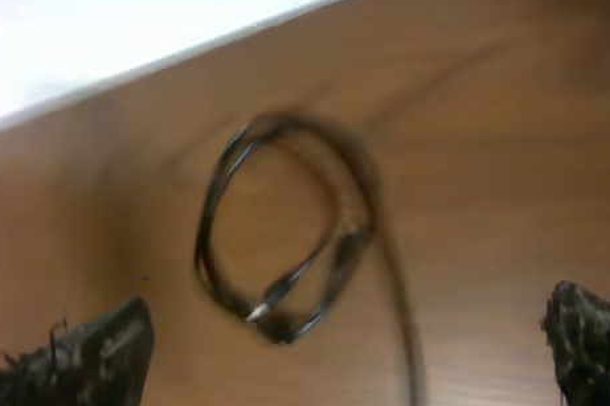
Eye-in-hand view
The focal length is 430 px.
Question: If a strip of tape covers one side edge of the picture far enough to hide the pale wall strip at (117, 21) but not the coil at (289, 226), which edge is it on: left or right?
Answer: left

Question: Horizontally speaking, is the pale wall strip at (117, 21) between the coil at (289, 226) and the left edge of the image?
Answer: yes

